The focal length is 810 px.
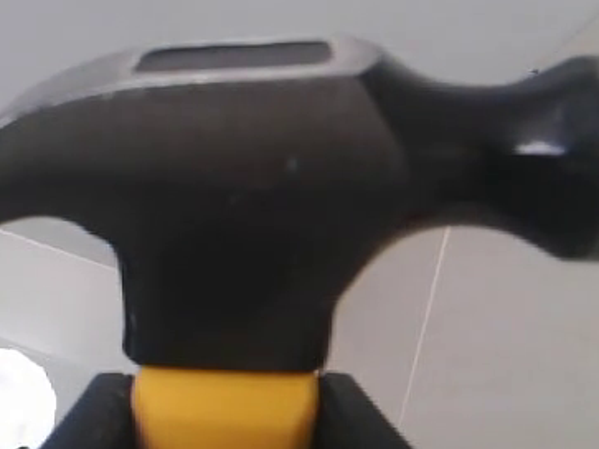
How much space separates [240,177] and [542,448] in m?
0.48

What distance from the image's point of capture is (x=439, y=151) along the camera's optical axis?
0.09 m

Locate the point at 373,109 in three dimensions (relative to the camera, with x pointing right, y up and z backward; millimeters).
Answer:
(7, 12, -82)

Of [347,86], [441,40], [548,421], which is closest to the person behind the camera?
[347,86]

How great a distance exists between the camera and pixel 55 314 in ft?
4.37

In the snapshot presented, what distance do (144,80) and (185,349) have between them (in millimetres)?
32

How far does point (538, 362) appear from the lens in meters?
0.56

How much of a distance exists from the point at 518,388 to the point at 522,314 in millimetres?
58

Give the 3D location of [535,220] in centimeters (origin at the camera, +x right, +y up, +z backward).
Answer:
(2.4, 0.0, -8.8)

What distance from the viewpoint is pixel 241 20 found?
0.76 meters

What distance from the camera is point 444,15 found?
68.8cm

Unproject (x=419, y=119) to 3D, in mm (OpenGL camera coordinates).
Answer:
(12, 11, -85)

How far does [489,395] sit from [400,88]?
0.56 m

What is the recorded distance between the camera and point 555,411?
1.704 feet

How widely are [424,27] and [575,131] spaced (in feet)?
2.12

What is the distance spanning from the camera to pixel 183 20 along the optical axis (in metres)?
0.77

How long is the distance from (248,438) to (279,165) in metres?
0.04

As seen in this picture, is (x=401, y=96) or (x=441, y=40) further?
(x=441, y=40)

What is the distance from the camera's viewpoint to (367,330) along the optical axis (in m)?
0.99

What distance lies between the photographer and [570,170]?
0.08 metres

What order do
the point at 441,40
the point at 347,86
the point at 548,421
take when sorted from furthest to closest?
the point at 441,40 > the point at 548,421 > the point at 347,86

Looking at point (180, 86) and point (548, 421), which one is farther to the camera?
point (548, 421)
